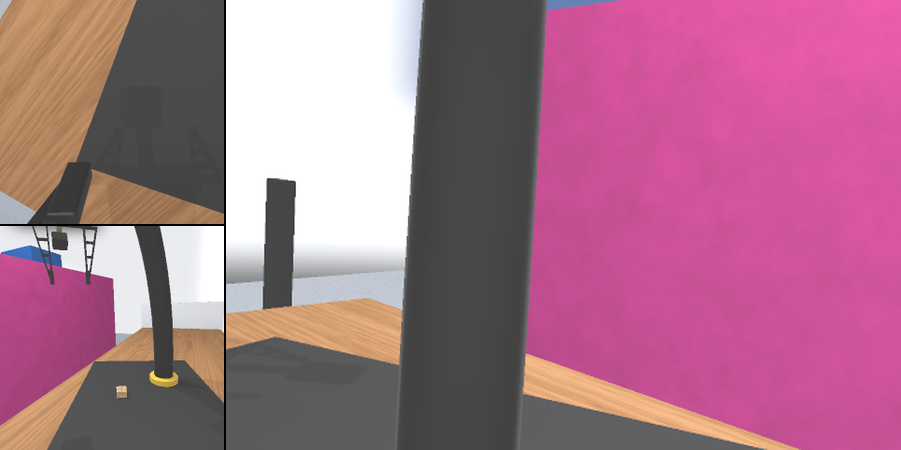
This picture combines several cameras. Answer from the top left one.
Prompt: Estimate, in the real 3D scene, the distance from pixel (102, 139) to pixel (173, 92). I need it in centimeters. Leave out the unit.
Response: 12.7

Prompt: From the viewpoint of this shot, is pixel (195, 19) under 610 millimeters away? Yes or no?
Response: Yes.

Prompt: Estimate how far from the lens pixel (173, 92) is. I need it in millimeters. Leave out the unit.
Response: 435

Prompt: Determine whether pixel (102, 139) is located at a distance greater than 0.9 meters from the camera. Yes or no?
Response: No.

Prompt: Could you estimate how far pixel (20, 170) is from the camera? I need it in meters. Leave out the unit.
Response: 0.528

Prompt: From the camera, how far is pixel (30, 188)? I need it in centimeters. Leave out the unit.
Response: 54.3

